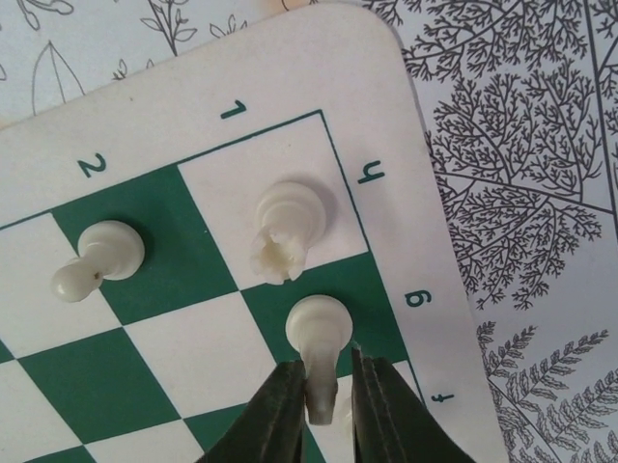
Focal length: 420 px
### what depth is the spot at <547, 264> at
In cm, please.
10.7

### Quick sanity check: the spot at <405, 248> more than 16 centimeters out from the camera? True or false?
False

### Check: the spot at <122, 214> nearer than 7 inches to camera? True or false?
True

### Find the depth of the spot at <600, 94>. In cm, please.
9.1

